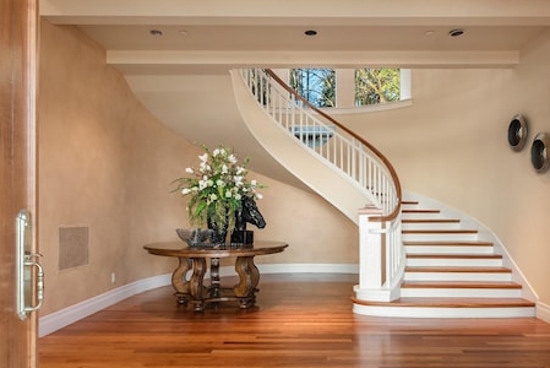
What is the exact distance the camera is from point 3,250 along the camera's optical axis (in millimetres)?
1620

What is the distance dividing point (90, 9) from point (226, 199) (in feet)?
7.59

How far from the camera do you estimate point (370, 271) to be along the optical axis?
5.78 meters

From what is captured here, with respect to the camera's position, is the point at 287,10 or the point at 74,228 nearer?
the point at 287,10

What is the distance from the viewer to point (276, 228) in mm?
9234

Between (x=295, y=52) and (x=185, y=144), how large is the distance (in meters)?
3.12

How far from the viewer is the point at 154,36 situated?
5.57m

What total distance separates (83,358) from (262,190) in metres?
5.20

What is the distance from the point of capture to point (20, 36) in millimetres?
1691

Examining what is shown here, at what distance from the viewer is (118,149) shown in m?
6.73

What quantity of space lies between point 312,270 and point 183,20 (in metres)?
5.54

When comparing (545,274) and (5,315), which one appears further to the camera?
(545,274)

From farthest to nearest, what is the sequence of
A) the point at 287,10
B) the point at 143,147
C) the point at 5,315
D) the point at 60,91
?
the point at 143,147 → the point at 60,91 → the point at 287,10 → the point at 5,315

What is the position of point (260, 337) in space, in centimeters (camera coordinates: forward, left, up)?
(485, 12, -131)

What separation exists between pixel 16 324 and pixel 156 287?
20.0 feet

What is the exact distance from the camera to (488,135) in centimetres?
682

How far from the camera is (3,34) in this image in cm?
159

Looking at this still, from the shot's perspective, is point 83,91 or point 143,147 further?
point 143,147

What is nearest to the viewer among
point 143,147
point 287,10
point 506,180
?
point 287,10

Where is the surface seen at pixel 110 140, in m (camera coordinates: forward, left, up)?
(6.50, 1.88, 0.51)

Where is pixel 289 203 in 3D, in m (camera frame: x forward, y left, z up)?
(9.25, -0.25, -0.31)

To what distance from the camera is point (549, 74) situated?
518 centimetres

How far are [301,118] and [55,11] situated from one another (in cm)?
396
